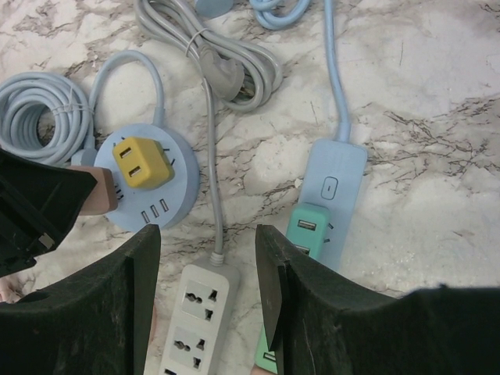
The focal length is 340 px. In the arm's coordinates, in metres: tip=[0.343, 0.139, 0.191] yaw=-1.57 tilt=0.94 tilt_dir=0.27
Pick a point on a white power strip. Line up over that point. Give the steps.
White power strip: at (208, 281)
Spot straight below the gripper: (281, 212)
Error right in the picture: about -0.061 m
Error up in the picture: about -0.063 m
Picture right, in the arm's axes = (cos(yaw), sin(yaw)) = (cos(-1.57), sin(-1.57)) = (0.001, -1.000)
Picture up, in the arm's axes = (-sin(yaw), cos(yaw)) = (1.000, 0.001)
Move = error right * picture right + error up * picture up = -0.061 * (0.001, -1.000) + (-0.063) * (1.000, 0.001) = (-0.063, 0.061) m
Target = tip + move = (0.343, 0.139) + (-0.063, 0.061) = (0.280, 0.200) m
Length of the move = sqrt((-0.063)^2 + 0.061^2) = 0.088 m
Lined up to begin with (within 0.02 m)? 0.088 >= 0.02, so no
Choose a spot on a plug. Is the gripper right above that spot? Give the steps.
Plug: at (147, 171)
Spot straight below the gripper: (281, 212)
Error right in the picture: about -0.097 m
Error up in the picture: about 0.036 m
Picture right, in the arm's axes = (cos(yaw), sin(yaw)) = (cos(-1.57), sin(-1.57)) = (0.001, -1.000)
Picture up, in the arm's axes = (-sin(yaw), cos(yaw)) = (1.000, 0.001)
Move = error right * picture right + error up * picture up = -0.097 * (0.001, -1.000) + 0.036 * (1.000, 0.001) = (0.036, 0.097) m
Target = tip + move = (0.343, 0.139) + (0.036, 0.097) = (0.379, 0.236) m
Length of the move = sqrt(0.036^2 + 0.097^2) = 0.103 m
Lined up (within 0.02 m)? 0.103 >= 0.02, so no
